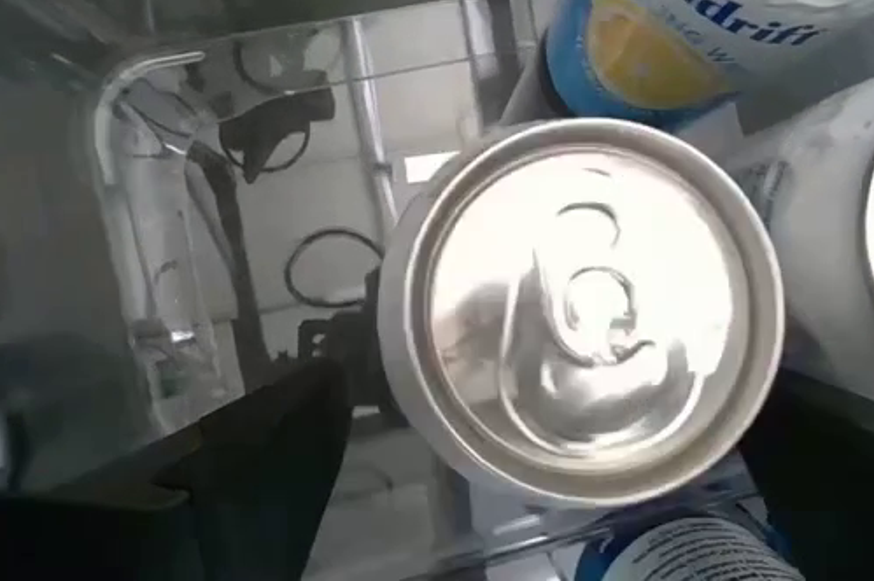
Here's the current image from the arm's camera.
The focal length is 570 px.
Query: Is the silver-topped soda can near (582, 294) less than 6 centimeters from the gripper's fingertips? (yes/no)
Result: yes
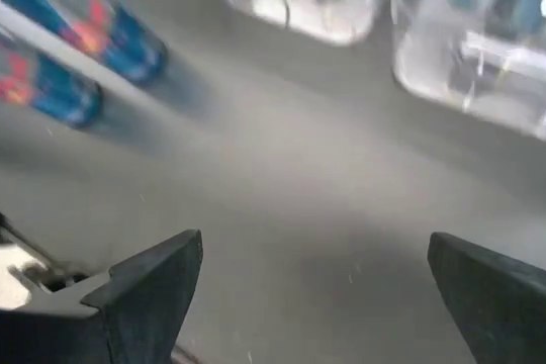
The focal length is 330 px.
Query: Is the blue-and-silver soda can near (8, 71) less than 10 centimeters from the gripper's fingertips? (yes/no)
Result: no
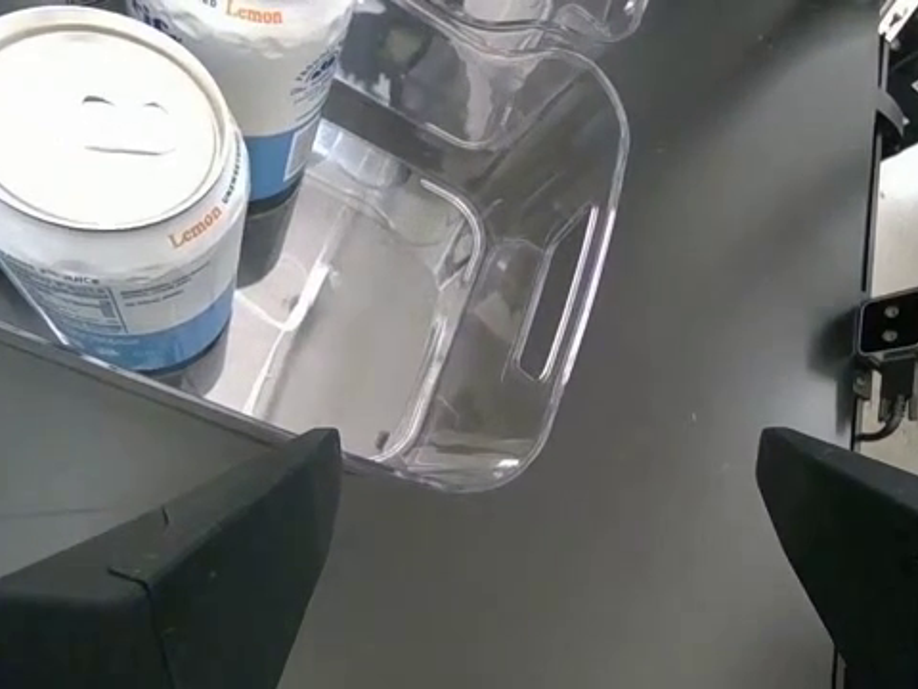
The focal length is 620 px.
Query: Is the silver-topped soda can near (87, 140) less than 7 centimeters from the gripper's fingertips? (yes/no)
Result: no
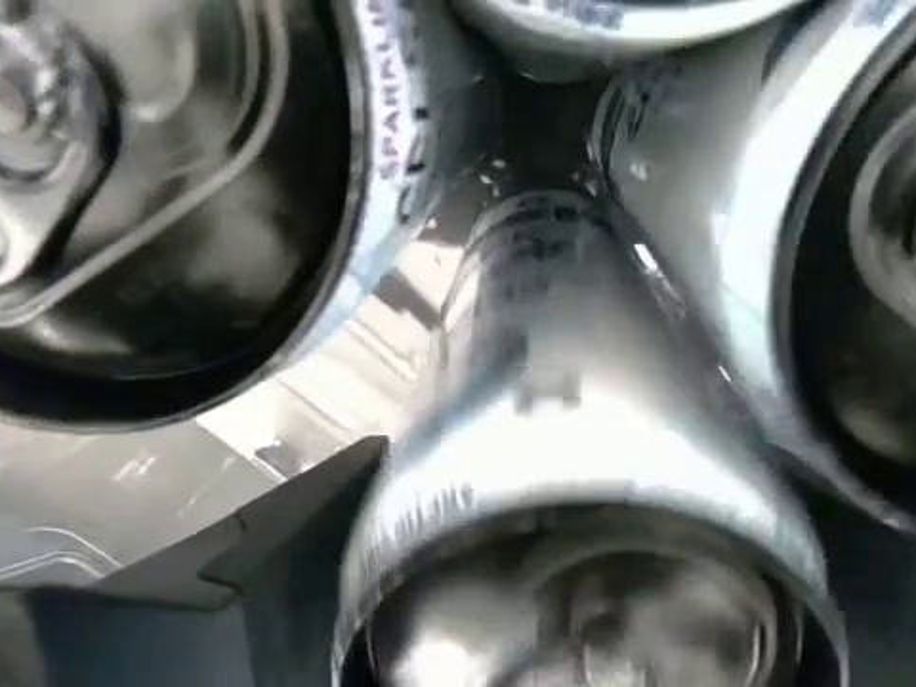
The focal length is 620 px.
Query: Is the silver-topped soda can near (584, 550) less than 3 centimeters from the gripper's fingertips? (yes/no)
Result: no
